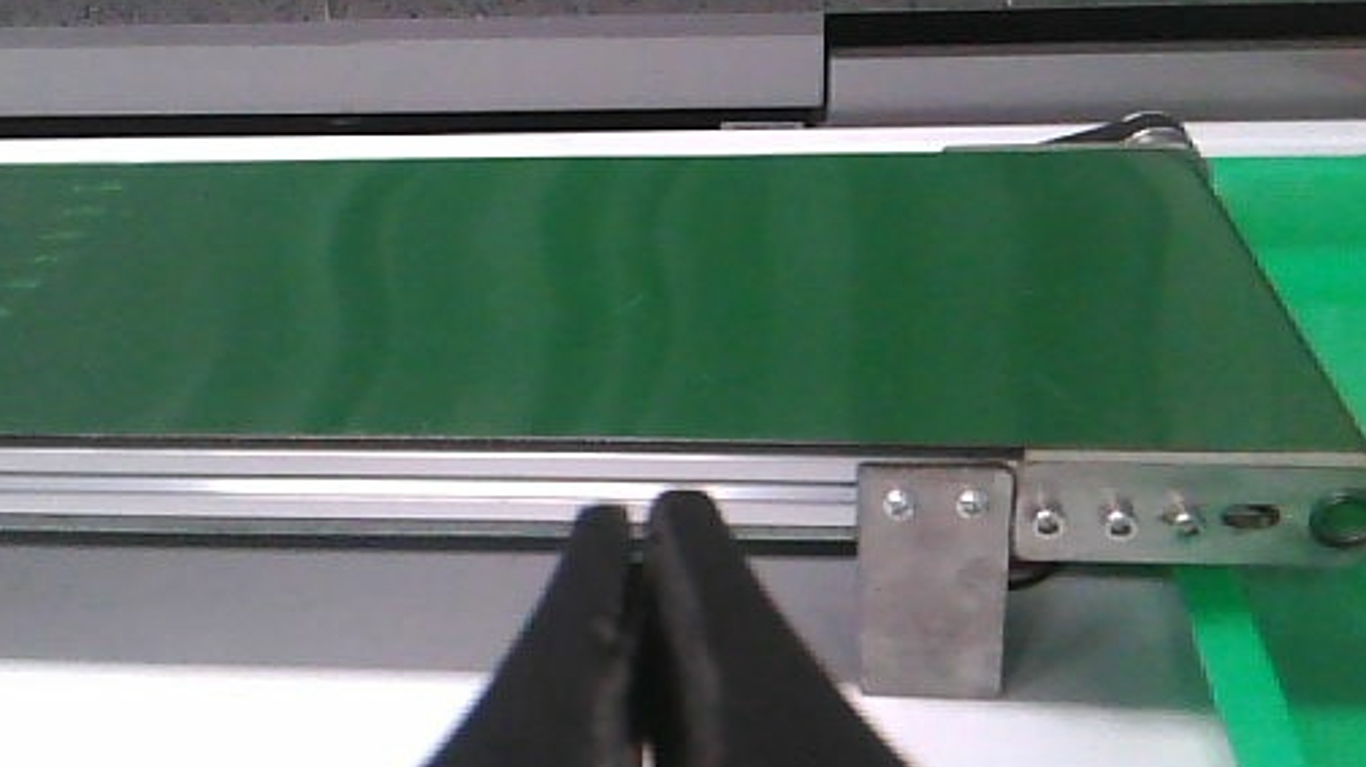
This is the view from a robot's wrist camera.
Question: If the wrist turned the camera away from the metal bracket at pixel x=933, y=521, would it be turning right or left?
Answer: Left

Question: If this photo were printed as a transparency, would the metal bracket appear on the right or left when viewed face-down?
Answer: Left

